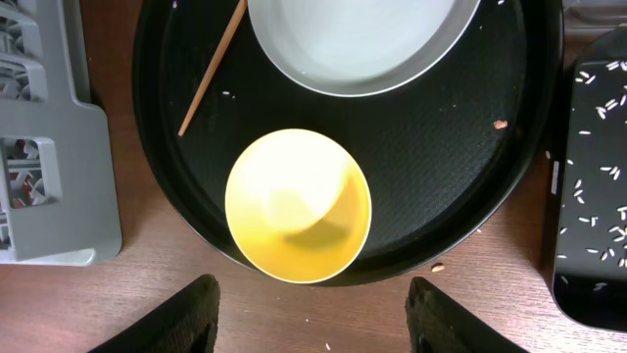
[request] Is the yellow bowl at 299,207 narrower than a width of 23 cm? Return a boolean.
[reply] True
[request] Against the yellow bowl at 299,207, is the white plate at 351,47 down or up in the picture?
[reply] Up
